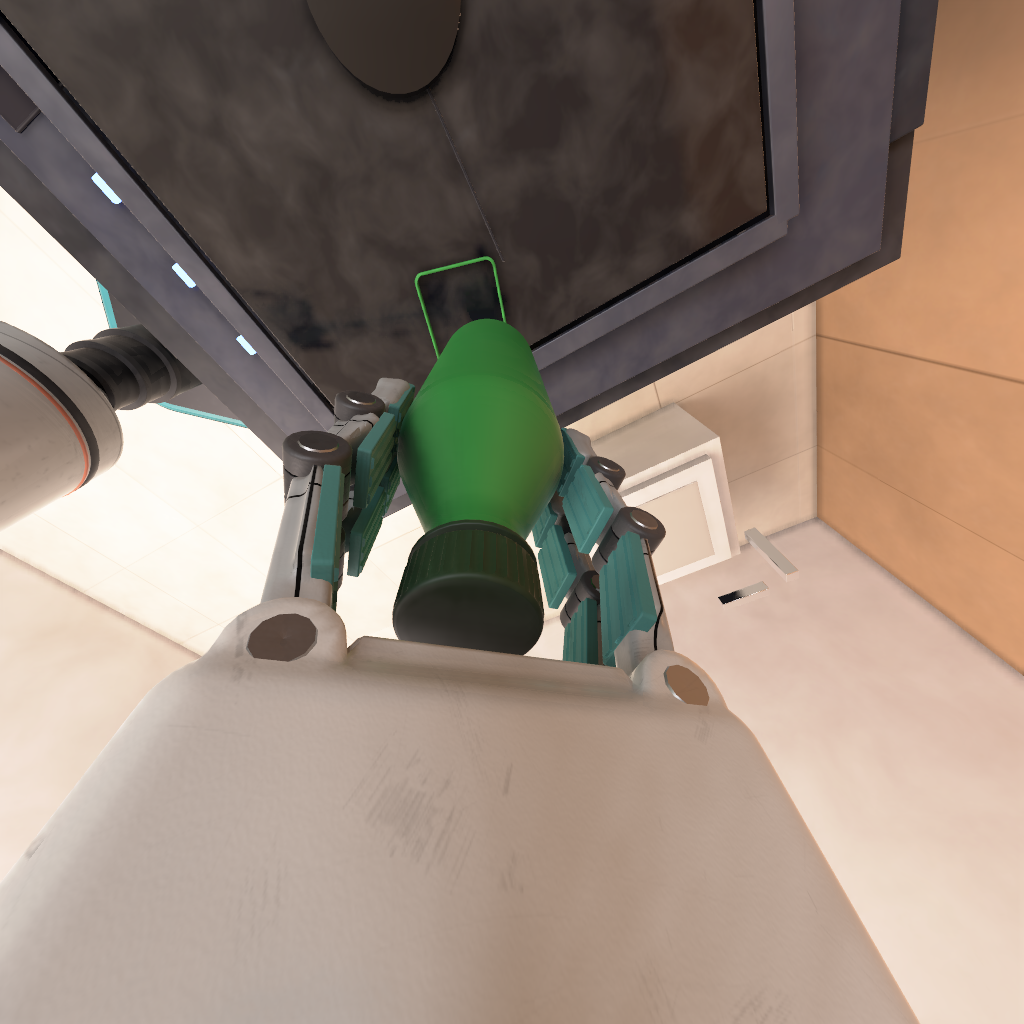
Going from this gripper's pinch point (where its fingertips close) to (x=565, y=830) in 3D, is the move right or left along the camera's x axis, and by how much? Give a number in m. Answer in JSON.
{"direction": "right", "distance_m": 0.020}

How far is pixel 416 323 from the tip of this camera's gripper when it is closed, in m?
0.354

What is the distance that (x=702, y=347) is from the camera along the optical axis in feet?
1.643

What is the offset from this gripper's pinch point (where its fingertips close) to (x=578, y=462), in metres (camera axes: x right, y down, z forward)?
(0.039, -0.004, -0.011)

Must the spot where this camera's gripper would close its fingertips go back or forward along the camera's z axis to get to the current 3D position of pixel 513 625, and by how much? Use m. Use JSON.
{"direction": "back", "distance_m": 0.072}

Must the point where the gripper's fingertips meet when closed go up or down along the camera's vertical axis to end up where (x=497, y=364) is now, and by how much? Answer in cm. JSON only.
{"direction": "up", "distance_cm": 4.1}

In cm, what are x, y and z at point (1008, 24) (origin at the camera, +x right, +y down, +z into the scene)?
(85.5, -84.0, 62.1)

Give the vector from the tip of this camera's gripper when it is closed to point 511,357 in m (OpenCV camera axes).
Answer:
(0.014, -0.051, 0.005)

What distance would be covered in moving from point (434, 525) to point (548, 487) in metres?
0.044

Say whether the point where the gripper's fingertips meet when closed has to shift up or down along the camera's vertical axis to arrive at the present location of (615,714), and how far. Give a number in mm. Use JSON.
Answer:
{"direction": "down", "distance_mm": 43}

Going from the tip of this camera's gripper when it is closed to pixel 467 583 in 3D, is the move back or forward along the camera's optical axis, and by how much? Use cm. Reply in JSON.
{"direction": "back", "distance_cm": 8.0}

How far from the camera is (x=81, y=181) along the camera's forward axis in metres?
0.353

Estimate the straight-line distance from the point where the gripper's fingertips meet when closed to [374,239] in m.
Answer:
0.373

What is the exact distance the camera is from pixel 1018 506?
3.070ft

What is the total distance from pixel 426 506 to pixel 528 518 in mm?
29

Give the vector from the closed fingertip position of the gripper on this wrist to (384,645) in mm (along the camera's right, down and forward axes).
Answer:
(-5, 35, -94)

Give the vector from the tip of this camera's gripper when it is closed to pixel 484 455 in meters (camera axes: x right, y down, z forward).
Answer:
(0.007, -0.001, -0.047)

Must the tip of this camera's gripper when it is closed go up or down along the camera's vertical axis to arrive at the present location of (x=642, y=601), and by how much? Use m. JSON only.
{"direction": "down", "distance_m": 0.034}

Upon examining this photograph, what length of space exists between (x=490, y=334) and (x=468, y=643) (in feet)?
0.527

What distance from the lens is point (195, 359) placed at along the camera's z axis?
45.3 cm
